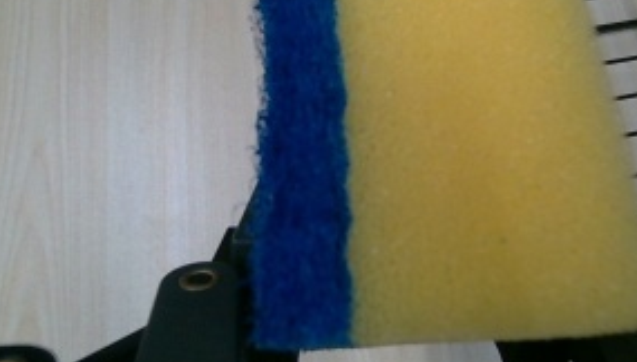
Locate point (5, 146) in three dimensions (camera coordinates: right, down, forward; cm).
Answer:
(-16.6, -1.9, 26.3)

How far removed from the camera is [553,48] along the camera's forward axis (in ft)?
0.211

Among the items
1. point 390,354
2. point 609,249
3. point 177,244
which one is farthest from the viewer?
point 177,244

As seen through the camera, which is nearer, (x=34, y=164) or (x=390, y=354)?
(x=390, y=354)

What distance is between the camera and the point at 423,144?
0.063m

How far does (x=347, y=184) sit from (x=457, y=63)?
22mm

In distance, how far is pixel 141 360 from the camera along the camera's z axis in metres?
0.062

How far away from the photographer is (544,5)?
0.217ft

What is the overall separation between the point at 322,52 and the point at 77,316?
21.8 centimetres

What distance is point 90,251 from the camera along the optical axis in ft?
0.795

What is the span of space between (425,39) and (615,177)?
3.1 cm

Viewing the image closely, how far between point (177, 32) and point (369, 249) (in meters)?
0.250

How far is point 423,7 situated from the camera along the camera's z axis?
66 mm

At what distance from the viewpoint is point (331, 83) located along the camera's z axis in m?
0.064

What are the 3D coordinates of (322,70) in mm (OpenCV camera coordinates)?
(1, -15, 65)

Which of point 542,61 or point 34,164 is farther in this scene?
point 34,164

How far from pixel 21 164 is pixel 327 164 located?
0.251 m

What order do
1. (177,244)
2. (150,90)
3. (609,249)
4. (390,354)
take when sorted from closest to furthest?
(609,249)
(390,354)
(177,244)
(150,90)

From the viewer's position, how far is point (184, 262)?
0.778 ft

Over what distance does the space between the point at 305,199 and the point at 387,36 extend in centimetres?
2.5

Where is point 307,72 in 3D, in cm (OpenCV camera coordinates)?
(-0.1, -1.5, 6.5)

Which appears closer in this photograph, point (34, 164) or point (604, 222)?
point (604, 222)

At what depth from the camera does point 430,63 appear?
65mm
